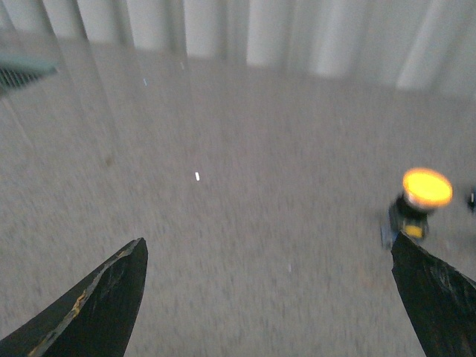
The lateral correction needed for the yellow button @ (422, 203) is to the right.
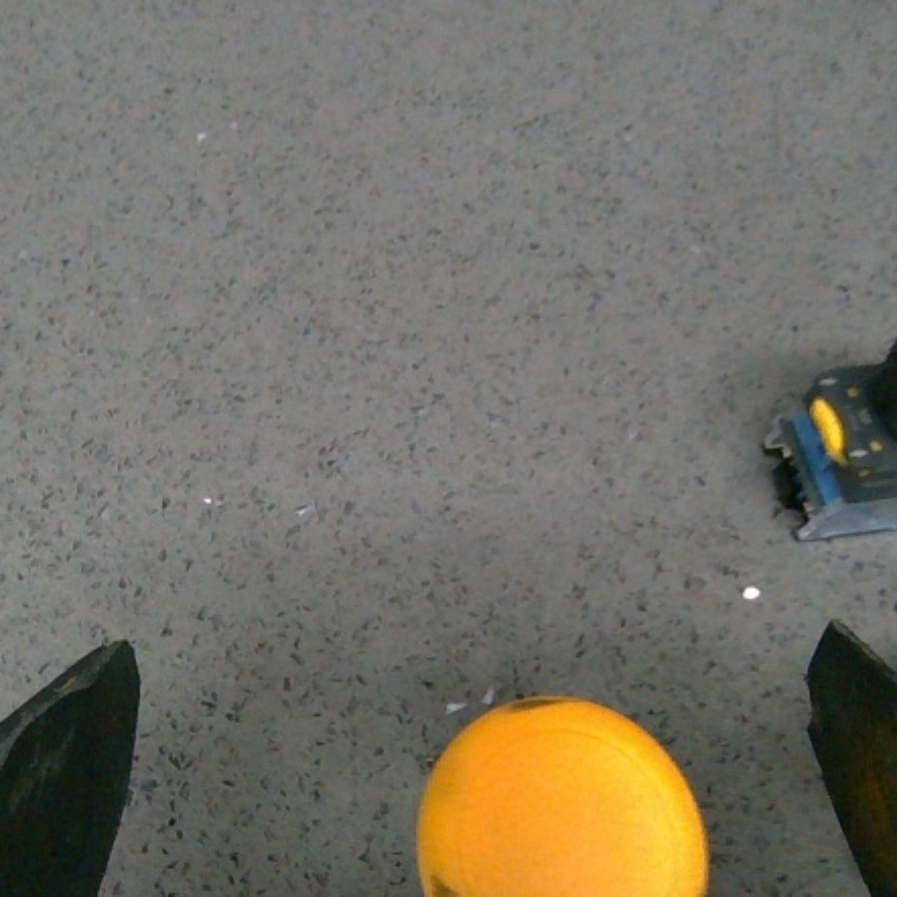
The lateral correction needed for the round yellow cap is to the right.
